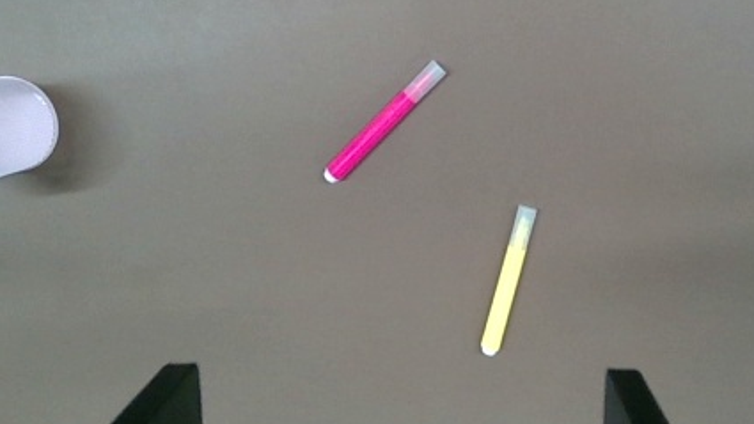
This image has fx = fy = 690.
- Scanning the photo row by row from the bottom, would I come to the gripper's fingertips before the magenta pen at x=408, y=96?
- Yes.
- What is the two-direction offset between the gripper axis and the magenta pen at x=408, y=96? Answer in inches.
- Move 0.9 inches to the left and 1.7 inches up.
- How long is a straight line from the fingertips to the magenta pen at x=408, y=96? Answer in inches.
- I'd put it at 16.3 inches.
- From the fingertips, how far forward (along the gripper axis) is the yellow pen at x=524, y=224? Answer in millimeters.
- The yellow pen at x=524, y=224: 410 millimeters.
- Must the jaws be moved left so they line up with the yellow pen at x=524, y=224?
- No
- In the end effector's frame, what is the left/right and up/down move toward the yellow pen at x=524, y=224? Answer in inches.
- The in-plane displacement from the gripper axis to the yellow pen at x=524, y=224 amounts to 2.9 inches to the right and 2.5 inches down.
